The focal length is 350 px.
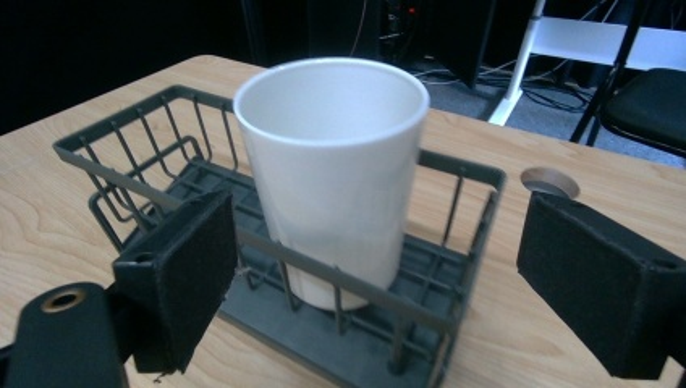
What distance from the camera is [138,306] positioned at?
0.062m

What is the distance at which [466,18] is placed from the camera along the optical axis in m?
1.484

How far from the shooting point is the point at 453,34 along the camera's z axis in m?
1.663

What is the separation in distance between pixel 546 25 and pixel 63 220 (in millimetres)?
1685

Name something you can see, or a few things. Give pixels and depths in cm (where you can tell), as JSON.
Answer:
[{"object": "white cup", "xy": [337, 165], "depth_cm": 11.3}, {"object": "dark wire basket", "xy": [122, 159]}]

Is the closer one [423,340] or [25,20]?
[423,340]

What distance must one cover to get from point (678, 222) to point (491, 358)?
0.214 m

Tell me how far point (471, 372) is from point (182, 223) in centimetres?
19.1

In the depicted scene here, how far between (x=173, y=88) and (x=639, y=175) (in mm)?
412

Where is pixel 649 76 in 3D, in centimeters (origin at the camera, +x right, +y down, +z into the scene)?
(76.2, -29.0, 86.7)

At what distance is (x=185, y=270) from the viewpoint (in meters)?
0.068

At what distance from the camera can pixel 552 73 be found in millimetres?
1746

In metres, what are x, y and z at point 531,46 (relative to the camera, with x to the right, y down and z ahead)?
(0.784, -0.613, 1.449)

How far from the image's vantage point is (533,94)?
171.5cm

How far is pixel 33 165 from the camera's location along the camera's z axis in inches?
14.15

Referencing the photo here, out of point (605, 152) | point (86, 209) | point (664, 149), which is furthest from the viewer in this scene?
point (664, 149)

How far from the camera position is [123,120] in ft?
0.742

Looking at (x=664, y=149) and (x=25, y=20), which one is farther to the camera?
(x=25, y=20)
